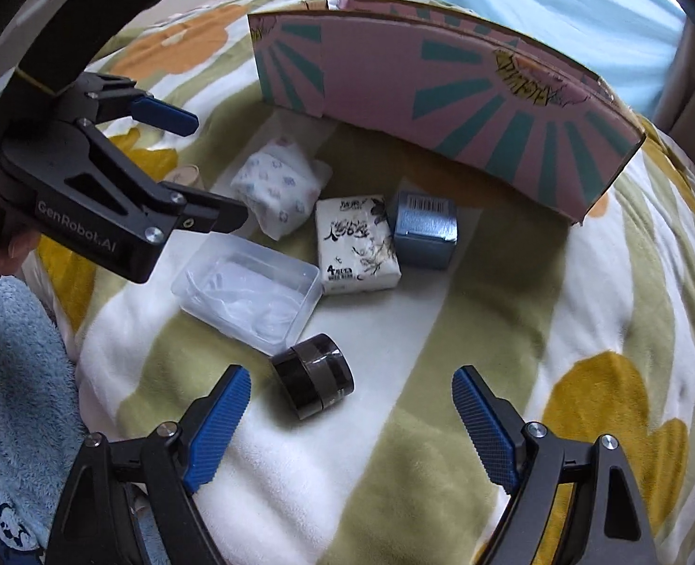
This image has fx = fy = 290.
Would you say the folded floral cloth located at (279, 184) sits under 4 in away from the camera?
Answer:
no
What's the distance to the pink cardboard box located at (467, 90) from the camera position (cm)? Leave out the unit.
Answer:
14.2
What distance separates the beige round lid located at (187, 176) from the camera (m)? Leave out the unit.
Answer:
0.193
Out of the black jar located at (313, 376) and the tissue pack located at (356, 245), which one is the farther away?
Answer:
tissue pack
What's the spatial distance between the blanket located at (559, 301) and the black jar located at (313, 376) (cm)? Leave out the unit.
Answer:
16.1
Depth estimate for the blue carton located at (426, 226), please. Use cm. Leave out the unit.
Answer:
16.1
